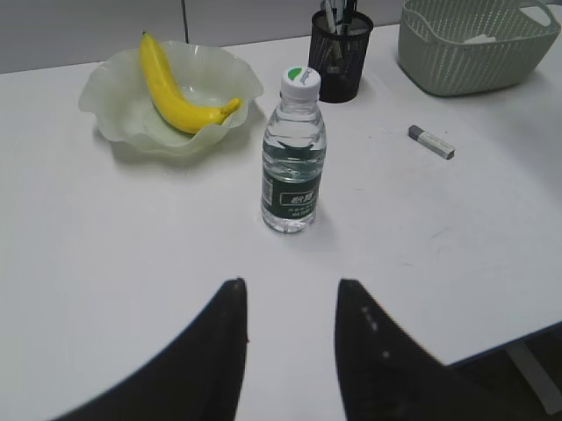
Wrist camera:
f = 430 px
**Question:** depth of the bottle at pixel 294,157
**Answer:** roughly 0.374 meters

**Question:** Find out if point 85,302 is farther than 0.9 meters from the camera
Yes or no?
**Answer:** no

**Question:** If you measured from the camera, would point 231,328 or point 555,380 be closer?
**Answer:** point 231,328

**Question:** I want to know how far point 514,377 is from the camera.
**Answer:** roughly 1.114 meters

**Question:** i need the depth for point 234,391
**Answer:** roughly 0.102 meters

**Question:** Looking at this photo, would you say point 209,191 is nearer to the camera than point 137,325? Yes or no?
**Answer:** no

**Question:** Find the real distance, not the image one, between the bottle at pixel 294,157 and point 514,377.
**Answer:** roughly 1.068 meters

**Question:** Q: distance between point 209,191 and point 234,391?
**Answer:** roughly 0.392 meters

